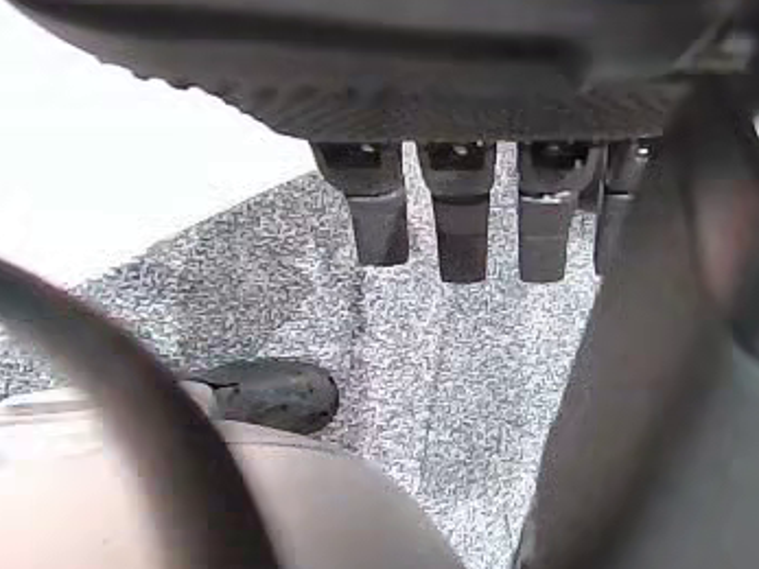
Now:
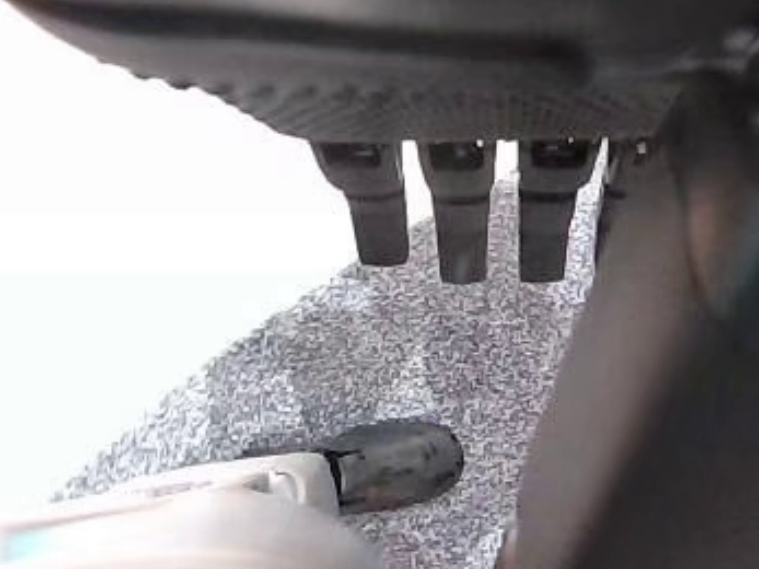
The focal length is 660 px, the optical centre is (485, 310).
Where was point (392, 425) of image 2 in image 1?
[271, 363]
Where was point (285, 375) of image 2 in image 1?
[164, 304]
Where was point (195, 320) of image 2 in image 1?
[70, 238]
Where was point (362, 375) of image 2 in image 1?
[244, 312]
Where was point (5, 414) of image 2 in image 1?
out of view
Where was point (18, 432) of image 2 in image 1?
out of view
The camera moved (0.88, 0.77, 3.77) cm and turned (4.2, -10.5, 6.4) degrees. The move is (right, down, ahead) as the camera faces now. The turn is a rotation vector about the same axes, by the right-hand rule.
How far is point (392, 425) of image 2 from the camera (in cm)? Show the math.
Same point in image 1: (271, 363)
Lens distortion: small
Without the rotation = (271, 363) rotated by (-4.2, 10.5, -6.4) degrees = (407, 425)
Parallax in x = 407 - 392 = 15 px
Pixels from centre = 407 - 485 = -78 px
Depth = (focal length * move right - pixels from centre * move ahead) / parallax = (660 * 0.88 - (-78) * 3.77) / 15 = (580.8 - (-294.06)) / 15 = 874.86 / 15 = 58.3 cm
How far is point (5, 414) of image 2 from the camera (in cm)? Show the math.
Same point in image 1: out of view, so can't triangulate
Depth: about 54.3 cm
